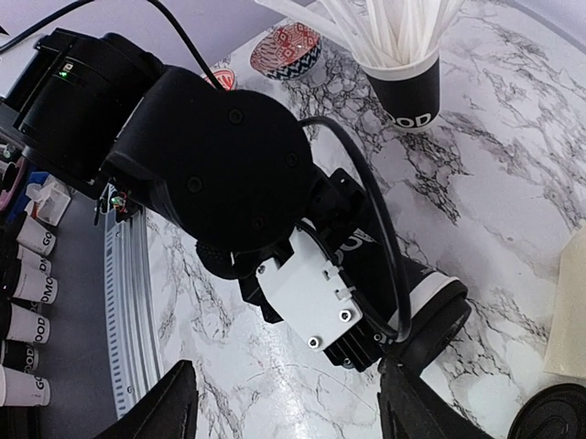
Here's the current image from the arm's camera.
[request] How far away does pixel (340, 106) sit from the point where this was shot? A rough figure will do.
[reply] 40 centimetres.
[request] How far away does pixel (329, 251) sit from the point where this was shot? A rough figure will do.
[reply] 18 centimetres.
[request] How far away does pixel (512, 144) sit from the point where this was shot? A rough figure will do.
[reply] 27 centimetres.
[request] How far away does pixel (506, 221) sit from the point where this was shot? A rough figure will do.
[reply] 25 centimetres.
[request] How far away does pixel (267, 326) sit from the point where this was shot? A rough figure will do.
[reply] 32 centimetres.
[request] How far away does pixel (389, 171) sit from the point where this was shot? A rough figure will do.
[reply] 33 centimetres.
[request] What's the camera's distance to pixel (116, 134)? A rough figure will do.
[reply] 14 centimetres.
